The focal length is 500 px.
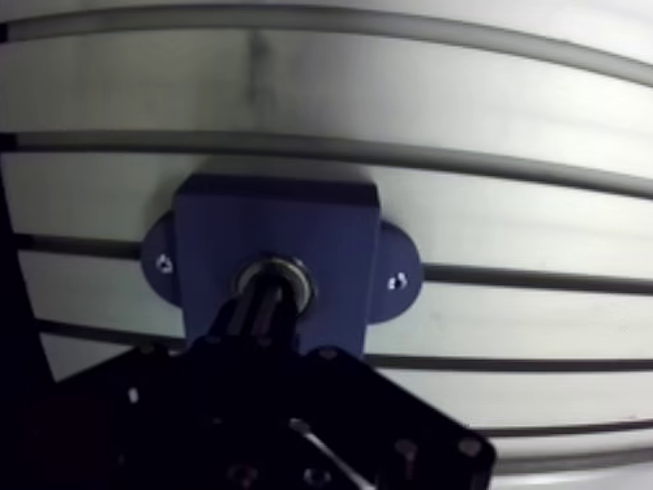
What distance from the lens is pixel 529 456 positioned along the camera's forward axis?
10.45 inches

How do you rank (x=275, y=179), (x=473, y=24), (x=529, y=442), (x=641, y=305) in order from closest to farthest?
1. (x=473, y=24)
2. (x=275, y=179)
3. (x=641, y=305)
4. (x=529, y=442)

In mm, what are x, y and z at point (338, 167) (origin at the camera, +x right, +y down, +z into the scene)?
(4, -30, 194)

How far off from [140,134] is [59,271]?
0.083 m

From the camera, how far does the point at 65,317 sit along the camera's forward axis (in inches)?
9.15

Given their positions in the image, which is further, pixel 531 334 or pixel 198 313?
pixel 531 334

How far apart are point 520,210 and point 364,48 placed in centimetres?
9.2

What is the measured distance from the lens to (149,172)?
19.8 centimetres

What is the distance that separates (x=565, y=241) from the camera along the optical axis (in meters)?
0.202

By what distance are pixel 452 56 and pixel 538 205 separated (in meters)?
0.072

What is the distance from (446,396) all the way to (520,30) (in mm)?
178

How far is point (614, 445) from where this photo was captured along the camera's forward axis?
0.859ft

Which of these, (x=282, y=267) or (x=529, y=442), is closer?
(x=282, y=267)

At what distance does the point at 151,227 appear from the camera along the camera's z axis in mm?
202

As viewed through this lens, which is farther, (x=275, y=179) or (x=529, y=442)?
(x=529, y=442)

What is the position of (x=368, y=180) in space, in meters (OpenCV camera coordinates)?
(0.016, -0.025, 0.195)

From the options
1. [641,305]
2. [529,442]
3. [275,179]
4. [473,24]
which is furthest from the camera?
[529,442]

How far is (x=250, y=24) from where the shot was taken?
0.573 feet

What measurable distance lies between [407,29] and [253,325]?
4.70 inches

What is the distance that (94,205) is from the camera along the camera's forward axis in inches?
8.06

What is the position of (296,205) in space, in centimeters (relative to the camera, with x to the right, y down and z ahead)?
(-1.1, -1.4, 17.7)

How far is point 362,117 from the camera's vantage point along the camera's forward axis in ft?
0.603

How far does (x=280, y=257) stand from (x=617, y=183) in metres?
0.149
